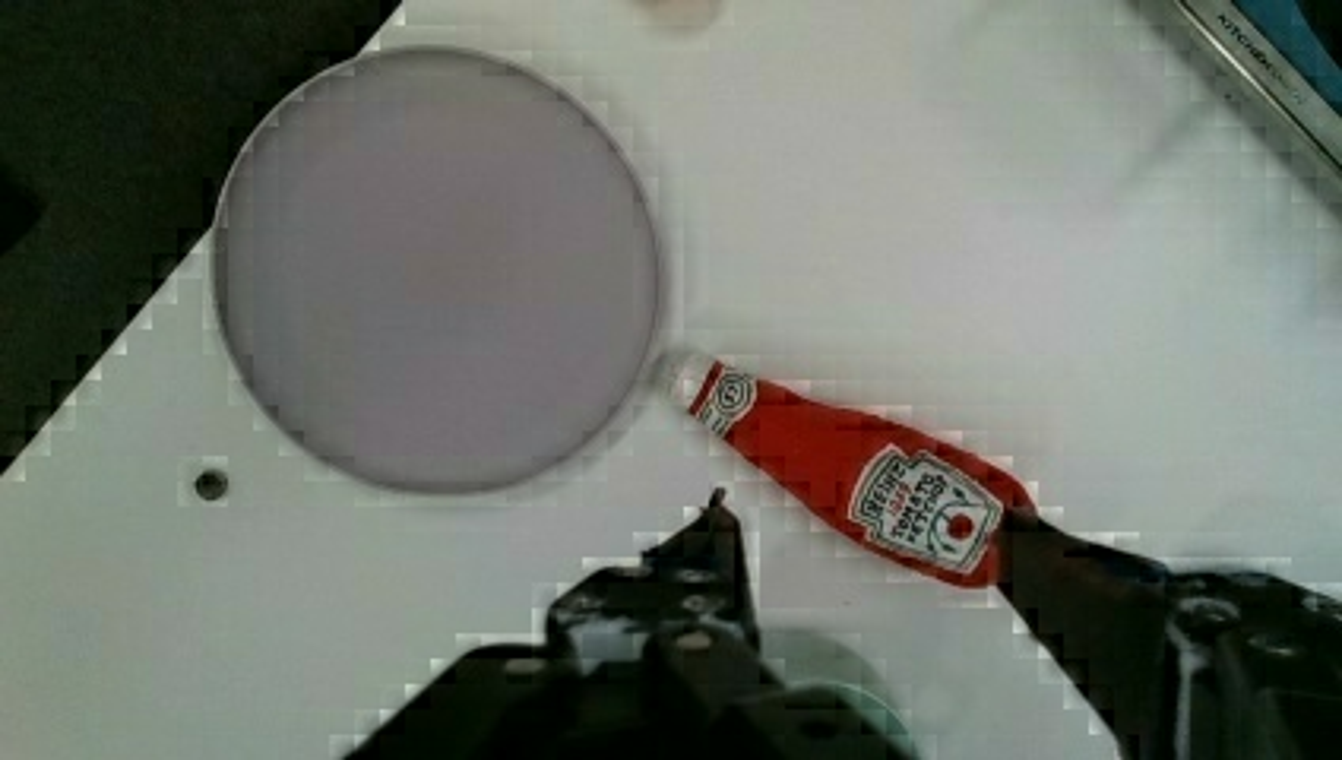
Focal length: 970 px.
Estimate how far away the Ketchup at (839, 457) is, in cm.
53.0
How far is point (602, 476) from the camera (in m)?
0.562
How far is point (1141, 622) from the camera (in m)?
0.131
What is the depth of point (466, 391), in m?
0.530
